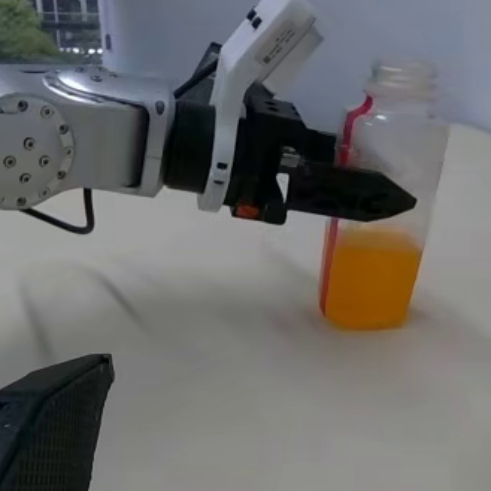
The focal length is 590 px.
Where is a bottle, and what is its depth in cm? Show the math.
Position in the image: (393, 136)
Edges: (361, 329), (406, 61)
Apparent size = sqrt((406 - 361)^2 + (329 - 61)^2) = 272 px
True size: about 15.7 cm
Depth = focal length * true size / apparent size = 590 * 15.7 / 272 = 34.1 cm
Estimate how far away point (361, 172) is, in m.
0.320
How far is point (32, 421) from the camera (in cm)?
7.1
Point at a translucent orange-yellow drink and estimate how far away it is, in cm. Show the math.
Position in the image: (369, 264)
Edges: (322, 272), (413, 284)
Apparent size = sqrt((413 - 322)^2 + (284 - 272)^2) = 92 px
True size: about 5.8 cm
Depth = focal length * true size / apparent size = 590 * 5.8 / 92 = 37.2 cm
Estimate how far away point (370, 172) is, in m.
0.323
